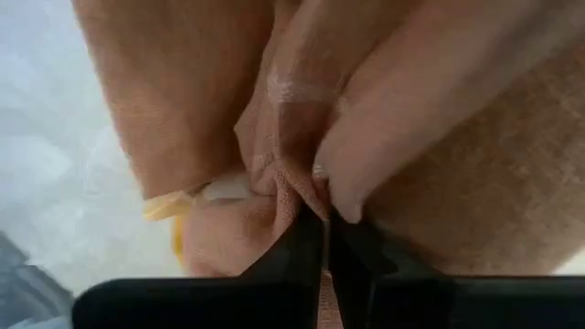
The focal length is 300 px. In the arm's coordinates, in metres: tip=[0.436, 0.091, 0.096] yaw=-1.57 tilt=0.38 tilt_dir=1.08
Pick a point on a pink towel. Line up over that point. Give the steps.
Pink towel: pixel (302, 174)
Going straight down, the gripper lands at: (362, 167)
Error right in the image ≈ -0.005 m
Error up in the image ≈ 0.018 m, ignoring height (the point only appears below the landing spot because of the viewpoint)
Image right, in the arm's axes = (cos(yaw), sin(yaw)) = (cos(-1.57), sin(-1.57)) = (0.001, -1.000)
Image up, in the arm's axes = (-sin(yaw), cos(yaw)) = (1.000, 0.001)
Move = error right × image right + error up × image up = -0.005 × (0.001, -1.000) + 0.018 × (1.000, 0.001) = (0.018, 0.005) m
Goal = tip + move = (0.436, 0.091) + (0.018, 0.005) = (0.454, 0.096) m
Length of the move = √(0.018² + 0.005²) = 0.019 m
Already lined up (within 0.02 m)? 0.019 < 0.02, so yes
